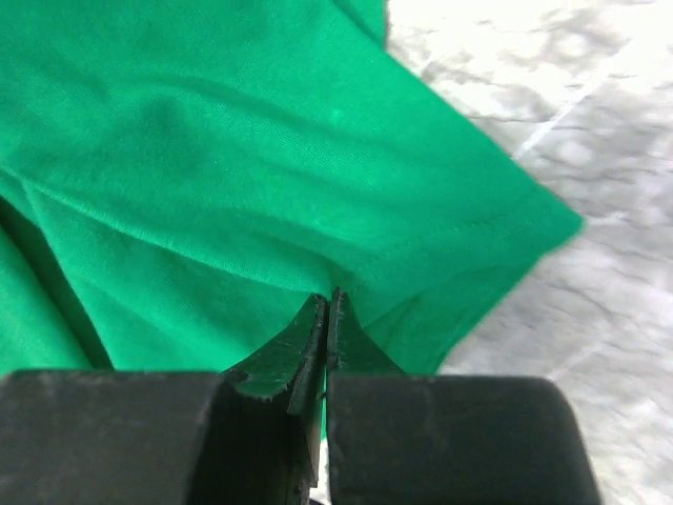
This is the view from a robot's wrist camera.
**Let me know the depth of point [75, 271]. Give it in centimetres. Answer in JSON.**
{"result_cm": 16.0}

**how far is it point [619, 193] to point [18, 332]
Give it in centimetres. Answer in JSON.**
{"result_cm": 24.0}

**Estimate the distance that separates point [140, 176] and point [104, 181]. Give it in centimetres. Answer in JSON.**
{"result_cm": 1.3}

